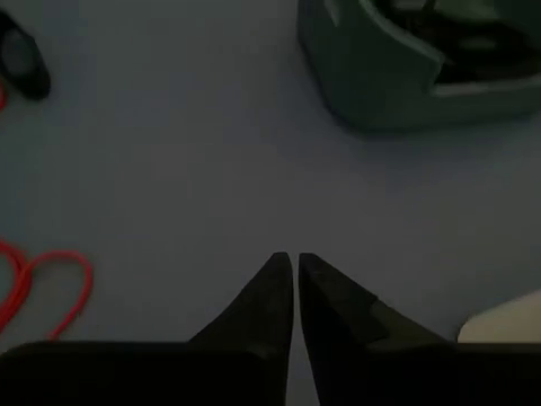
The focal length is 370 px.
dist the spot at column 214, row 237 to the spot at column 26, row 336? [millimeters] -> 92
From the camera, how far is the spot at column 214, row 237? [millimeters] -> 187
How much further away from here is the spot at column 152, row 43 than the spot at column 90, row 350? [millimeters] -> 202
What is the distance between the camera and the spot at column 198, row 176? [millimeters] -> 201
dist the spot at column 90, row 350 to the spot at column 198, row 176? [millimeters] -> 171
